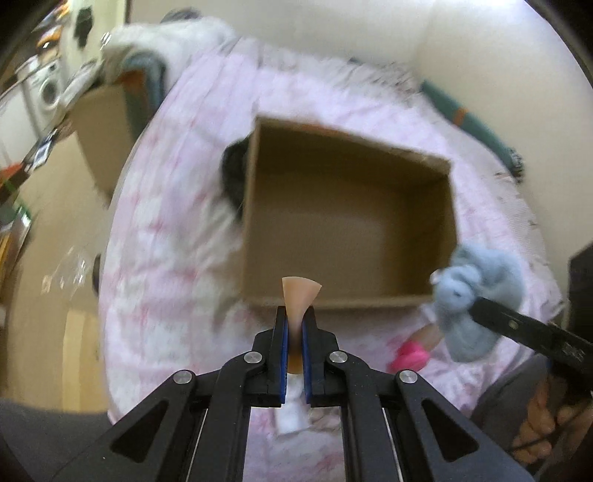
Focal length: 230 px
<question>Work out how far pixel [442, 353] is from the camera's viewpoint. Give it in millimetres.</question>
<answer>Close to 269 millimetres.</answer>
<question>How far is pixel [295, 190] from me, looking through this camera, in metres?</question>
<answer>It's roughly 0.315 metres from the lens.</answer>
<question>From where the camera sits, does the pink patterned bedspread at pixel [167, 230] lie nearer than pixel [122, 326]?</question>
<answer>No</answer>
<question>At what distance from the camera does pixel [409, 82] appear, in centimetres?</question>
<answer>Somewhere near 111.2 centimetres.</answer>
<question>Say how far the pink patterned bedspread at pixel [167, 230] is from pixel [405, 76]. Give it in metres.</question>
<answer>It comes to 1.754 metres.</answer>
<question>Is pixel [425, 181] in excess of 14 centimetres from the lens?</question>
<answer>Yes</answer>
